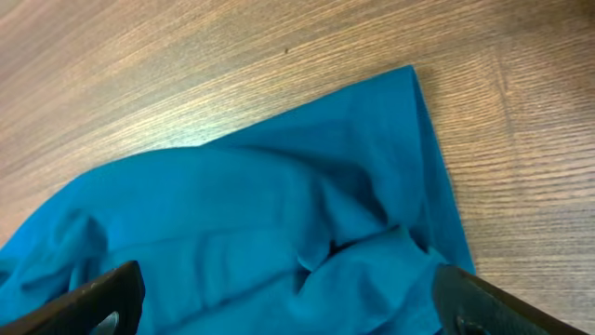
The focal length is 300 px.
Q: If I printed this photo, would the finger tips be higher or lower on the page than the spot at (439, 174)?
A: lower
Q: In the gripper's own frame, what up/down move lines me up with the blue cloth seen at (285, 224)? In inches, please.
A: down 2.4 in
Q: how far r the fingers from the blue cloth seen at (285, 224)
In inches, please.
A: 5.1 in
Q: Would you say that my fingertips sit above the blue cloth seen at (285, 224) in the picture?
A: no
